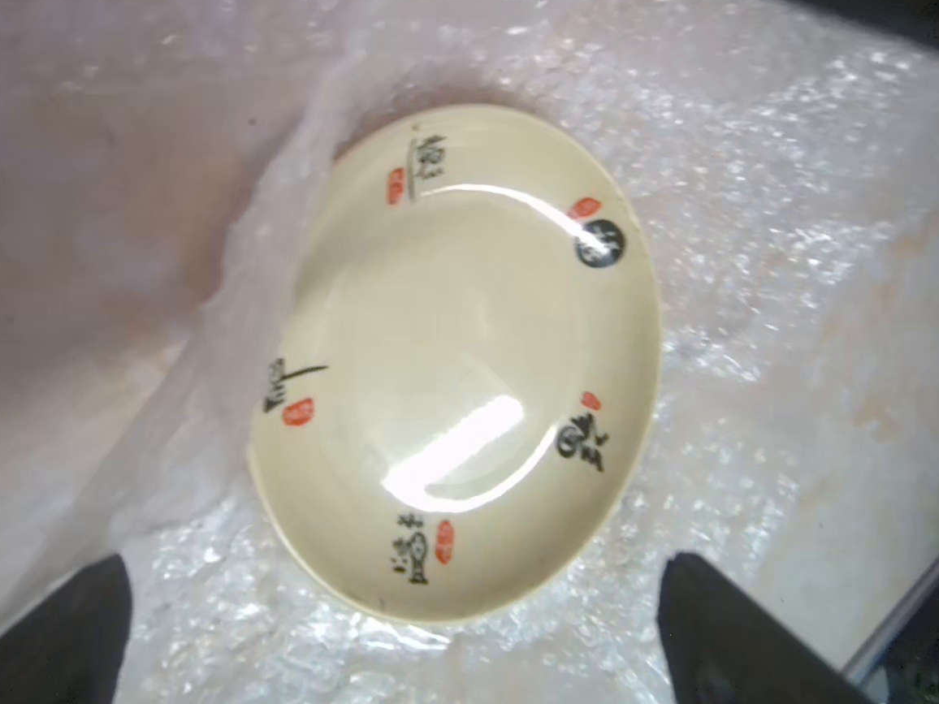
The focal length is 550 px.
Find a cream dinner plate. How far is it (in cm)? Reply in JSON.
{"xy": [457, 369], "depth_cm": 18.7}
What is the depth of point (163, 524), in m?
0.15
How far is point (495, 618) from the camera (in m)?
0.20
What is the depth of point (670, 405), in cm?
23.1
